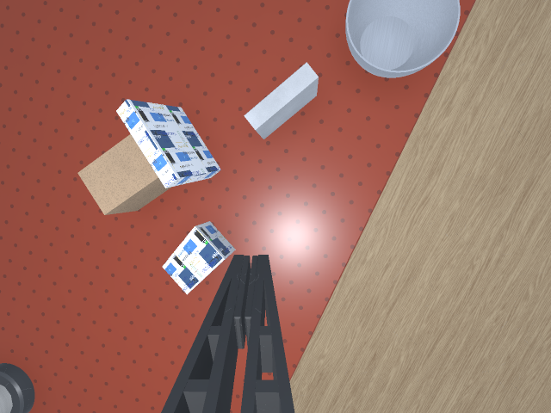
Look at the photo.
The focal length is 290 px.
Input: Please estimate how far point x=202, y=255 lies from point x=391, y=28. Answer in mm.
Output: 353
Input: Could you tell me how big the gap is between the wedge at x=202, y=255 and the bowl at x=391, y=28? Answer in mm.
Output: 256
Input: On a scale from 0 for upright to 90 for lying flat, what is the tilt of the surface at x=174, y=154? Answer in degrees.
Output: 17
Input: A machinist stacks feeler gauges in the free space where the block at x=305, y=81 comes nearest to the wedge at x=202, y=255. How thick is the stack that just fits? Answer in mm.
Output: 129
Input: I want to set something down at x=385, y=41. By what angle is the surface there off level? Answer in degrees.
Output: 0
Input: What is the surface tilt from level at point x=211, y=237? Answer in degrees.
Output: 89
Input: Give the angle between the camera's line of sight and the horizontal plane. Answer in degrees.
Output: 83
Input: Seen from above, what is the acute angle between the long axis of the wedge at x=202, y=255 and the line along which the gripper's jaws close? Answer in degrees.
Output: 43
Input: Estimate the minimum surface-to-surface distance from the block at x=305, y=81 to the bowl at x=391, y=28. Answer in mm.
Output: 46
